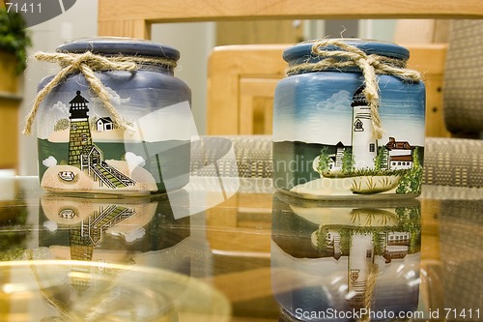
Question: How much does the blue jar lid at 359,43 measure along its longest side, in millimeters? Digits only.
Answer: 89

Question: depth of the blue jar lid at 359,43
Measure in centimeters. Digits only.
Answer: 57.9

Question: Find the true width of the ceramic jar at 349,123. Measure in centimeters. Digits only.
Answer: 10.7

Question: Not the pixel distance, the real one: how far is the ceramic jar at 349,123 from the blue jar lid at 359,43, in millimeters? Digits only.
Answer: 56

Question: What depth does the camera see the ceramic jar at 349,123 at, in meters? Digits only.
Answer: 0.580

